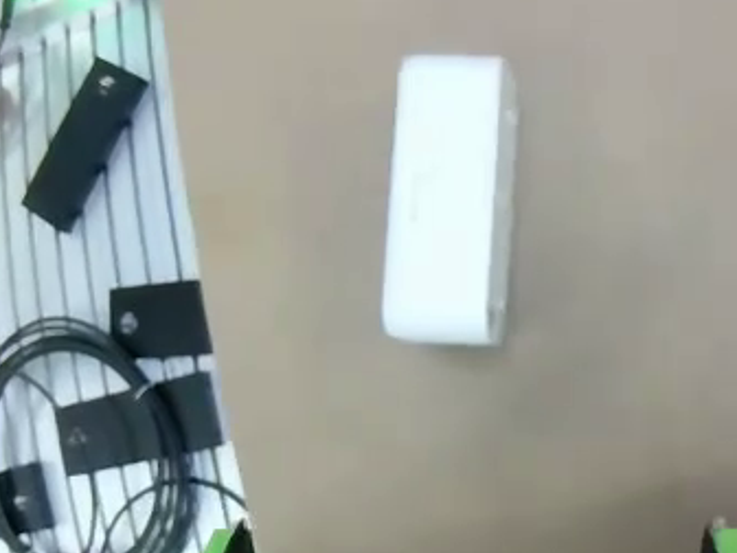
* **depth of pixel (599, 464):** 15.0 inches
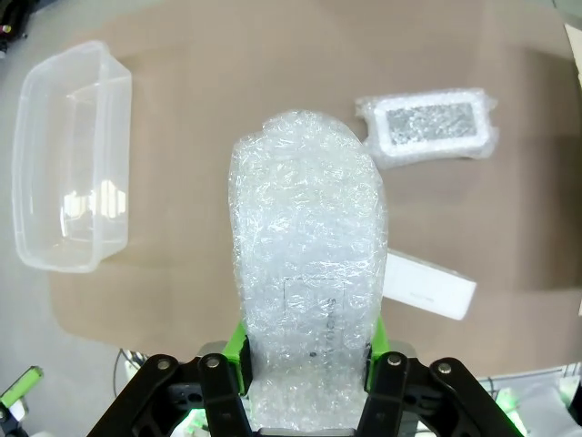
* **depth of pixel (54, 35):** 56.4 inches
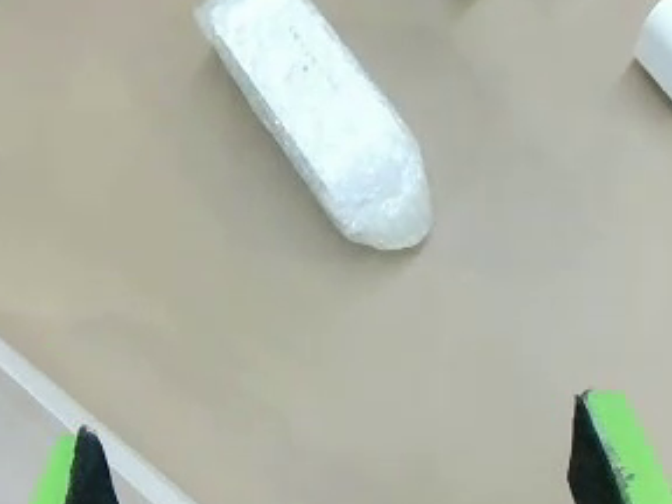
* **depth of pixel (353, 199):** 16.2 inches
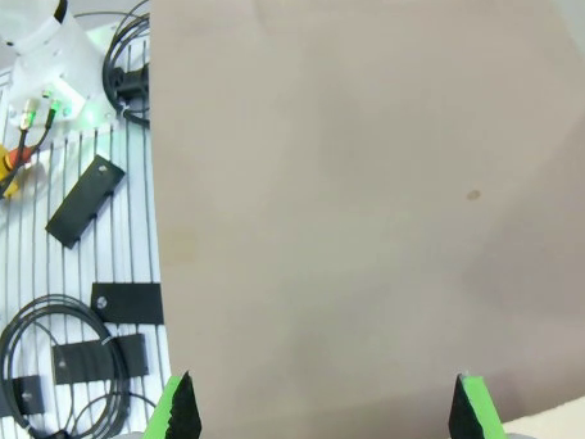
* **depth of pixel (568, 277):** 17.7 inches
